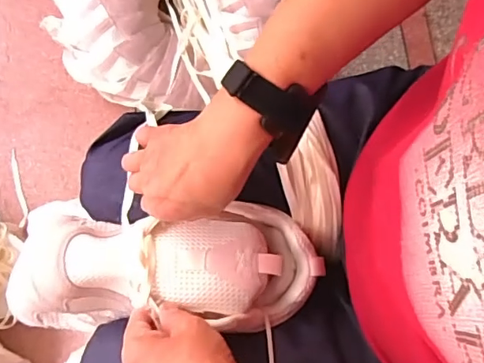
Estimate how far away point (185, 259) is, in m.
0.394
